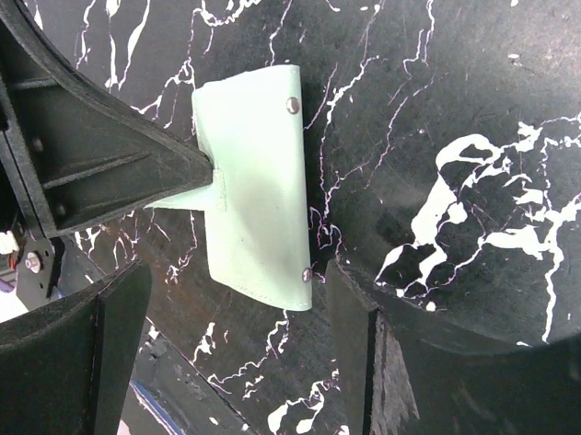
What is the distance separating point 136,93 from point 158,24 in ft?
0.143

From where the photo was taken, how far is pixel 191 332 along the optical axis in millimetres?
263

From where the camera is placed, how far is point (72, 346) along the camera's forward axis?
8.1cm

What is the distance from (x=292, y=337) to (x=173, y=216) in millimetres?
103

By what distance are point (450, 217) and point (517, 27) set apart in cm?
7.1

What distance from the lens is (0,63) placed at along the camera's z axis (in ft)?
0.430

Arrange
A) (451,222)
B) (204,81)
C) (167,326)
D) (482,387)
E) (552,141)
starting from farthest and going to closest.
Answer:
(167,326) > (204,81) > (451,222) > (552,141) > (482,387)

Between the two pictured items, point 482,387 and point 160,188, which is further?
point 160,188

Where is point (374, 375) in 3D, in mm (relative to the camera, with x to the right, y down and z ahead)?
(19, 37, 94)

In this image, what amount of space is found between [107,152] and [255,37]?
89 mm

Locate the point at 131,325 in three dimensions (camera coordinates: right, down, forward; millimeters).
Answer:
(-50, 34, 121)

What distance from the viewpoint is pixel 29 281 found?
362mm

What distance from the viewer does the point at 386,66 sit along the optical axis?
16.7 cm

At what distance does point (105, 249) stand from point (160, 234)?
0.217 ft

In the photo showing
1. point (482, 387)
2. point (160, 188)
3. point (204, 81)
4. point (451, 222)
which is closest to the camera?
point (482, 387)

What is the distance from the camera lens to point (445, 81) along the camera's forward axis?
15.8 centimetres

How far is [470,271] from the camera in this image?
16.9 centimetres

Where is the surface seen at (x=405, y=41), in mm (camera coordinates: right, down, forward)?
(45, -69, 162)

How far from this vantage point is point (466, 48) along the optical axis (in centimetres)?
15.2

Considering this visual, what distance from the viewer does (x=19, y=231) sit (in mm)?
148

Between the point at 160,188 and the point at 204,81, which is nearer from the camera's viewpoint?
the point at 160,188

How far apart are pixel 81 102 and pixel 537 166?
177mm
